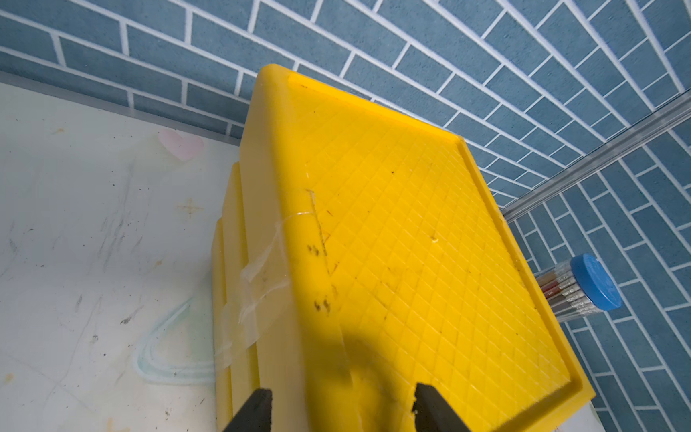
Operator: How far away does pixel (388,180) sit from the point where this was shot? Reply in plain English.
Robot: 0.166 m from the camera.
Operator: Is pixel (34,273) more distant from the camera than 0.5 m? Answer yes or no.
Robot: no
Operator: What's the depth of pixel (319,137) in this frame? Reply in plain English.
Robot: Pixel (319,137) sits about 0.154 m away.
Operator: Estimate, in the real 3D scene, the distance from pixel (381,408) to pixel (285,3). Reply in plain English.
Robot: Roughly 0.371 m in a straight line.
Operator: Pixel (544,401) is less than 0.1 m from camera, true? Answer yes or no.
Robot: no
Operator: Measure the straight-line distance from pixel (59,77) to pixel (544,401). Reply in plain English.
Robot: That's roughly 0.555 m.
